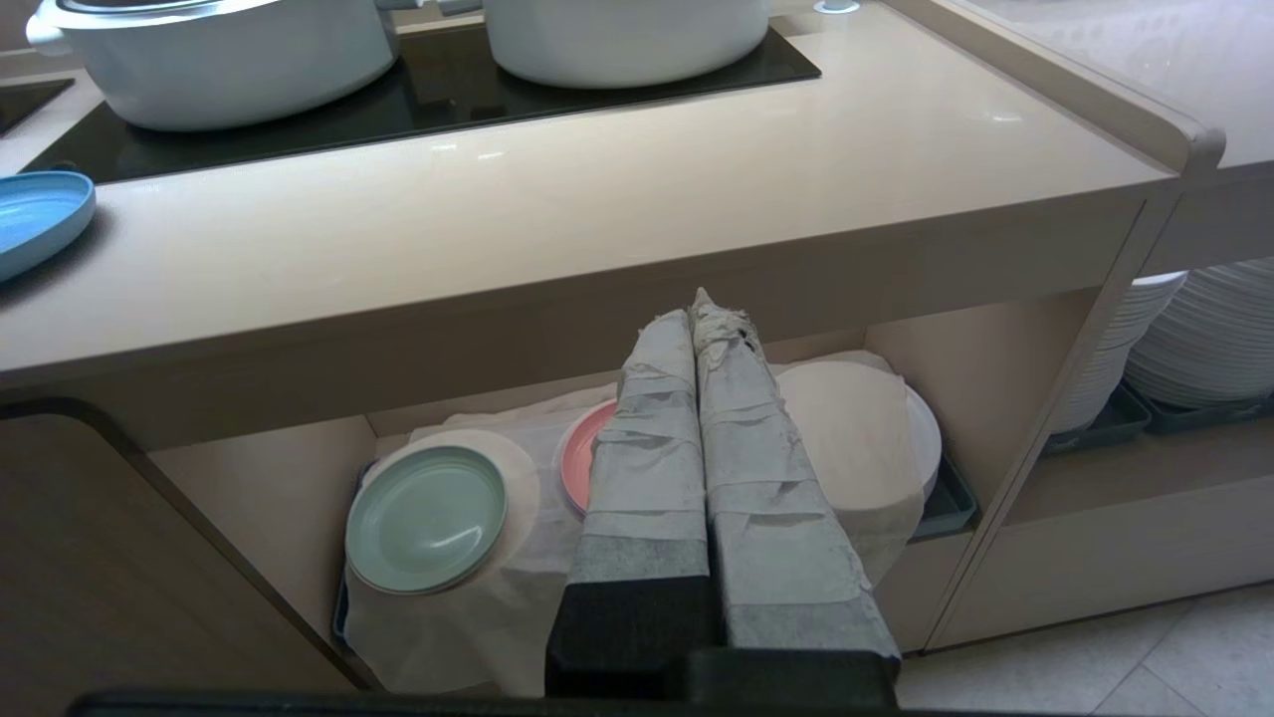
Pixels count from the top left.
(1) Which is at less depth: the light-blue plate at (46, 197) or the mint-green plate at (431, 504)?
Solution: The light-blue plate.
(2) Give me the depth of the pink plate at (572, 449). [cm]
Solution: Approximately 80.3 centimetres.
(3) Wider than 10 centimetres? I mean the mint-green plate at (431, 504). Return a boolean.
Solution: True
